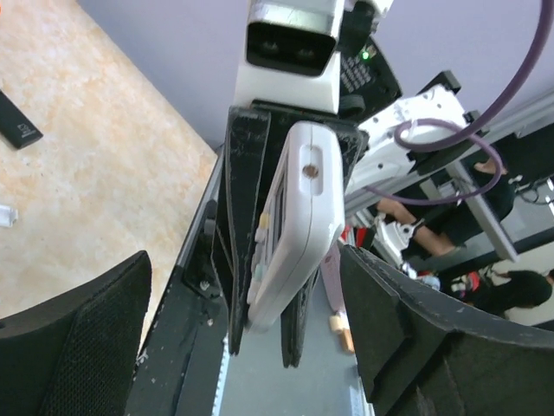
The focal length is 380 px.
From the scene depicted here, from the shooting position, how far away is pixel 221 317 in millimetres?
538

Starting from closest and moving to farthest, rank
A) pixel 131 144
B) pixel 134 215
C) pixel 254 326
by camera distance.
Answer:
1. pixel 254 326
2. pixel 134 215
3. pixel 131 144

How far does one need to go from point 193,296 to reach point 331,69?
400mm

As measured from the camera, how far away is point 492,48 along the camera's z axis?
0.693 metres

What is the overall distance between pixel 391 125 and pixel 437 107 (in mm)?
79

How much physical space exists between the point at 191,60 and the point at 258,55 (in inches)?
23.28

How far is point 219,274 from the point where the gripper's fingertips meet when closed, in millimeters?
90

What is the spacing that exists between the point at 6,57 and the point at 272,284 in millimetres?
504

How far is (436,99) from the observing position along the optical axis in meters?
0.447

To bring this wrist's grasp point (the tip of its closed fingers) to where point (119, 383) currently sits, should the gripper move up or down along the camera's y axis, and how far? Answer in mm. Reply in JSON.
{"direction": "down", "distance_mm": 32}

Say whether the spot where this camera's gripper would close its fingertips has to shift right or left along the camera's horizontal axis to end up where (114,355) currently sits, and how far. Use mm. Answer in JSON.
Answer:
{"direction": "left", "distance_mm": 34}

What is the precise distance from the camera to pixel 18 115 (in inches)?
15.87

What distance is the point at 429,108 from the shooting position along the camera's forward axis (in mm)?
436

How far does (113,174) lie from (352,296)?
452mm

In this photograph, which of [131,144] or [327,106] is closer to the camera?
[327,106]

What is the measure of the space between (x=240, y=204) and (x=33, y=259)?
0.927ft

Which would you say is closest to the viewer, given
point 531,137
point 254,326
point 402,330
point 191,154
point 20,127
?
point 402,330

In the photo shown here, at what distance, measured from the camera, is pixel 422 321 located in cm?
8.8

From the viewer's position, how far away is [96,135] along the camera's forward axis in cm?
51.1

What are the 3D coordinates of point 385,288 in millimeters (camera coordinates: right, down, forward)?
(31, 23, 111)

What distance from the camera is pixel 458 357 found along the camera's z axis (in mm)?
72

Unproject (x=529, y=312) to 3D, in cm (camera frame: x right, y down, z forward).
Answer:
(295.5, 122.6, 456.8)

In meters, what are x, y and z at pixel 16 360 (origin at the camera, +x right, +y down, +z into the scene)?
(-0.041, 0.024, 0.055)

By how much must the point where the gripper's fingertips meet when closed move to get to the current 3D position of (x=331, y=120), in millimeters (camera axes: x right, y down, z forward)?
(39, -67, 55)

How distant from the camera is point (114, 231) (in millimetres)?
459

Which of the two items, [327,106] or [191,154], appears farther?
[191,154]

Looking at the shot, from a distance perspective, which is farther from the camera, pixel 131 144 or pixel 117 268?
pixel 131 144
